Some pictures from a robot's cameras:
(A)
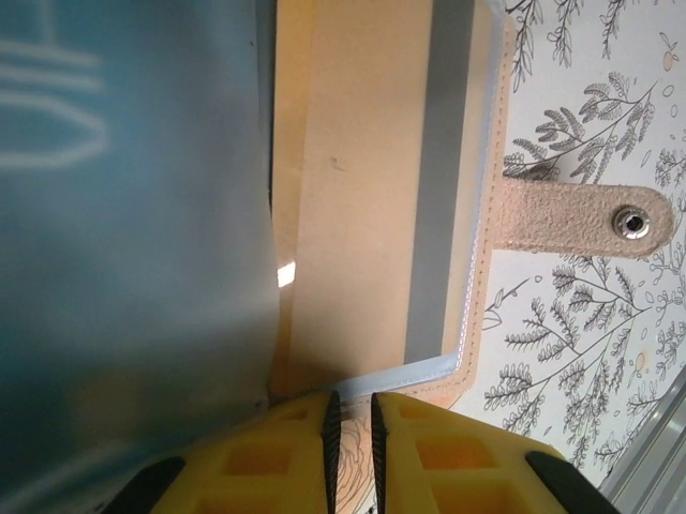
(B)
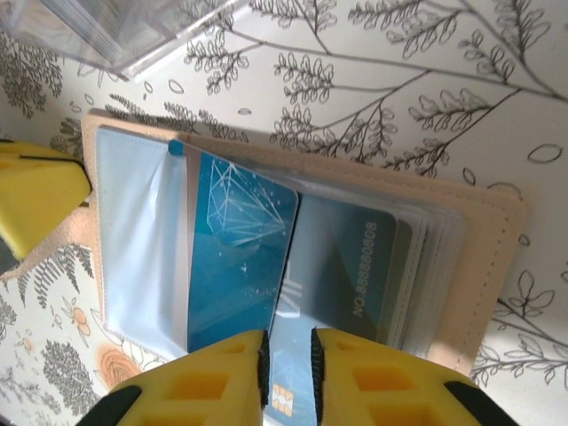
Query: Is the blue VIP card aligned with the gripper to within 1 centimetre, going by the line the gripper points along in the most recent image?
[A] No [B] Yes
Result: [A] No
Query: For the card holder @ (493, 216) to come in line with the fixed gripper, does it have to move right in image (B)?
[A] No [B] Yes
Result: [A] No
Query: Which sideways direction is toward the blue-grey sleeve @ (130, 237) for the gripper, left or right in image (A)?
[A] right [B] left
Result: [B] left
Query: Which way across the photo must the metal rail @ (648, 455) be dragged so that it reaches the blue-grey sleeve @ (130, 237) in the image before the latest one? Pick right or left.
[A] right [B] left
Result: [B] left
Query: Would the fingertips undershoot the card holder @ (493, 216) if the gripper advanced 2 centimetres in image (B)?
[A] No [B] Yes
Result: [A] No
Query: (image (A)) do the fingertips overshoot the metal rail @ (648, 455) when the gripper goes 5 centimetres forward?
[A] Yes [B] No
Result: [B] No
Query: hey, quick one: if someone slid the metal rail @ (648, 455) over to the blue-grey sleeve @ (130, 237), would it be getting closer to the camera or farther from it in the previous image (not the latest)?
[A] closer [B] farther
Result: [A] closer
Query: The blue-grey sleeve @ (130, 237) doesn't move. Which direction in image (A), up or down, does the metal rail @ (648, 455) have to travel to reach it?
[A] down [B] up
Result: [B] up
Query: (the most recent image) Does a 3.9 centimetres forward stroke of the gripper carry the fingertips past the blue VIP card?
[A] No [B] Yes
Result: [B] Yes
